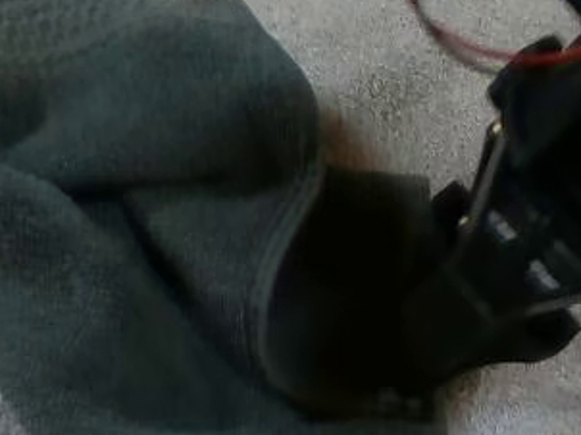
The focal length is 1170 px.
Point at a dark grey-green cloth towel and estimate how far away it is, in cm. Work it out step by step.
Location: (174, 289)
Endpoints: (9, 399), (398, 177)
Span in pixels = √((398 - 9)² + (399 - 177)²) = 448 px
Real span ≈ 15.9 cm
Distance = focal length × real span / span in pixels = 1170 × 15.9 / 448 = 41.5 cm
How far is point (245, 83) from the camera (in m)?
0.379
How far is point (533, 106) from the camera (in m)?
0.285
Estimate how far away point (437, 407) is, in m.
0.396
